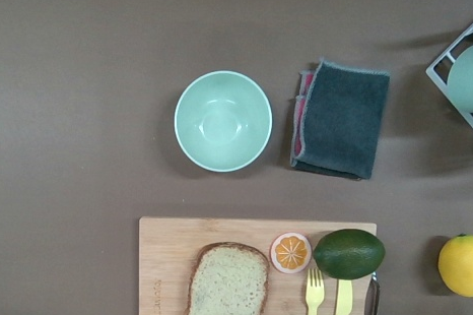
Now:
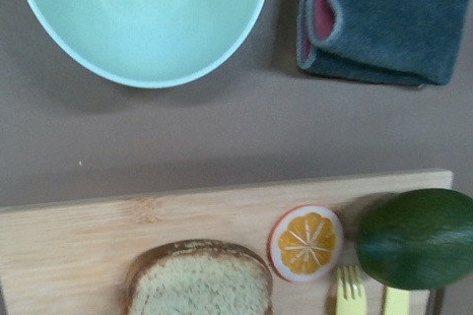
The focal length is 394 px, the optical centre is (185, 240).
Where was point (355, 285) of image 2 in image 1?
[317, 279]
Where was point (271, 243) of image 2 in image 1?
[271, 249]
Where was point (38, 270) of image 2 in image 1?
[157, 246]
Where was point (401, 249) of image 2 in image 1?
[331, 254]
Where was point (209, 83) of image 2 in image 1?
[246, 170]
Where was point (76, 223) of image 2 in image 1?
[178, 226]
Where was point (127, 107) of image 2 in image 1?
[207, 177]
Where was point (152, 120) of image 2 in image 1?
[218, 184]
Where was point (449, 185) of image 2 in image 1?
[374, 231]
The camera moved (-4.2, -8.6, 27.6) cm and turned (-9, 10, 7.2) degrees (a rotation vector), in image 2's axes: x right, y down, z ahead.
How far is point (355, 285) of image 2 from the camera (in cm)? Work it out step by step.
In image 1: (317, 279)
Lens distortion: small
Without the rotation = (317, 279) rotated by (9, -10, -7.2) degrees = (244, 205)
Shift in x = 244 − 355 = -111 px
Pixels from centre = 244 − 185 = 59 px
Depth = (focal length × move right − pixels from centre × move ahead) ÷ shift = (394 × (-4.2) − 59 × 27.6) ÷ (-111) = (-1654.8 − 1628.4) ÷ (-111) = -3283.2 ÷ (-111) = 29.6 cm
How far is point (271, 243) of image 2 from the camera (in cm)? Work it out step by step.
In image 1: (271, 249)
Lens distortion: small
Without the rotation = (271, 249) rotated by (9, -10, -7.2) degrees = (198, 181)
Shift in x = 198 − 271 = -73 px
Pixels from centre = 198 − 185 = 13 px
Depth = (focal length × move right − pixels from centre × move ahead) ÷ shift = (394 × (-4.2) − 13 × 27.6) ÷ (-73) = (-1654.8 − 358.8) ÷ (-73) = -2013.6 ÷ (-73) = 27.6 cm
